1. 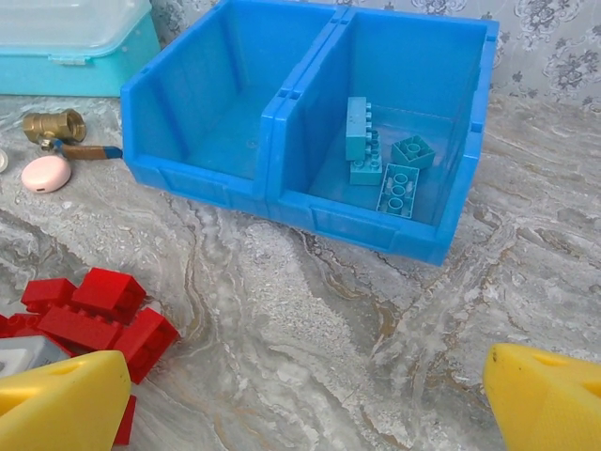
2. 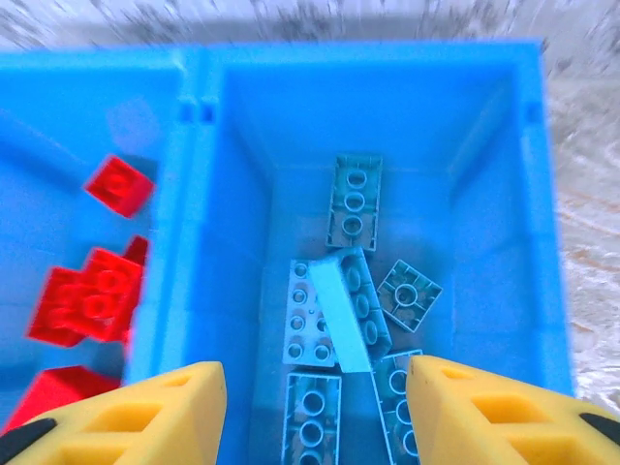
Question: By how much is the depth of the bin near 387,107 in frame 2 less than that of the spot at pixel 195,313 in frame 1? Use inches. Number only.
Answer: 4.4

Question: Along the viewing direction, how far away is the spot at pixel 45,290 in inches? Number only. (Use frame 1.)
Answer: 11.7

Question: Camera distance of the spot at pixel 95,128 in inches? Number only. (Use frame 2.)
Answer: 9.2

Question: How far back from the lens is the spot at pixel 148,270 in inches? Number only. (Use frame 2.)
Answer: 6.1

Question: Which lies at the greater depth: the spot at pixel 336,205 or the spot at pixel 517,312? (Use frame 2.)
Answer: spot at pixel 336,205

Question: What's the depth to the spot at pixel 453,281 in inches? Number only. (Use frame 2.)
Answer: 9.5

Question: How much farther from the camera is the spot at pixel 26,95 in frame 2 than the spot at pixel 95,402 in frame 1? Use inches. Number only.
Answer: 4.9

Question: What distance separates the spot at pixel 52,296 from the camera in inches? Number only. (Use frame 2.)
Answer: 9.7

